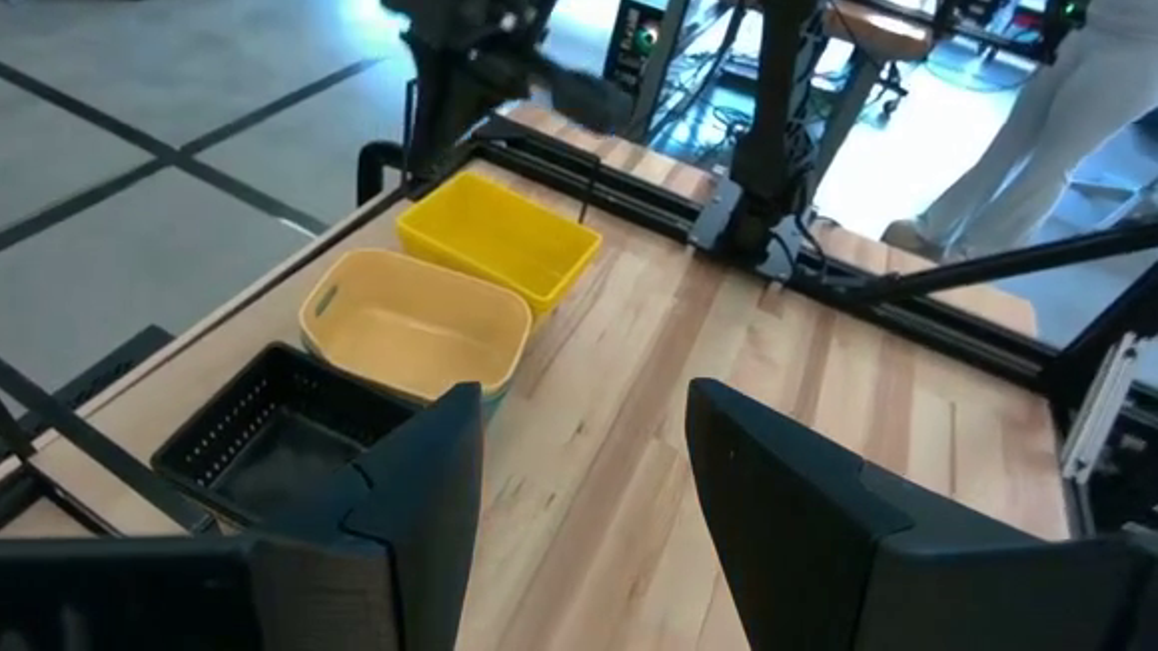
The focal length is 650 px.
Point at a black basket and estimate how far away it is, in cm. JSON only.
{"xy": [294, 418], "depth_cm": 48.1}
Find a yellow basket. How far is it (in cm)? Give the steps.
Position in the image: (424, 330)
Edges: (309, 293), (516, 362)
Span in pixels = √((516 − 309)² + (362 − 293)²) = 218 px
Actual span ≈ 16.6 cm
Distance from the camera = focal length × actual span / span in pixels = 650 × 16.6 / 218 = 49.5 cm
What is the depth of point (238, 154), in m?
2.27
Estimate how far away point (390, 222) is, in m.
0.67
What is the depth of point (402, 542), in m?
0.06
